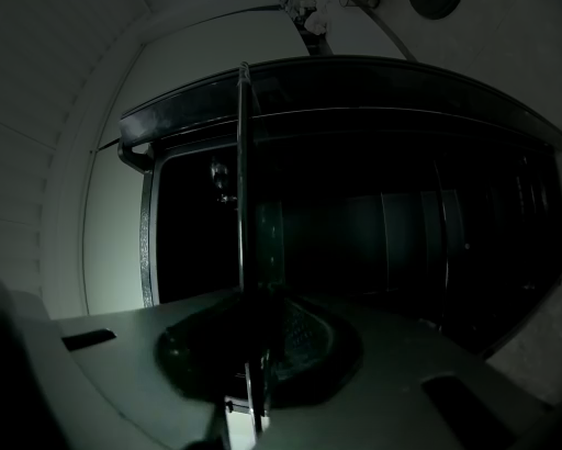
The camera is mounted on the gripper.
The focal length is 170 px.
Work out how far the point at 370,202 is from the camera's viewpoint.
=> The depth is 17.8 inches.
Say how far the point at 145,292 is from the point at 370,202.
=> Roughly 21.0 inches in a straight line.
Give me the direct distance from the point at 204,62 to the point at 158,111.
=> Somewhere around 55.7 inches.
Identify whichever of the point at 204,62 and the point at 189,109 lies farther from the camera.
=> It's the point at 204,62.
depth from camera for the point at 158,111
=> It's about 4.8 inches away.
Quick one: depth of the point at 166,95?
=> About 4.5 inches from the camera.
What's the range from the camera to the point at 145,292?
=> 6.6 inches from the camera.
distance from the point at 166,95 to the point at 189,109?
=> About 1.3 inches.
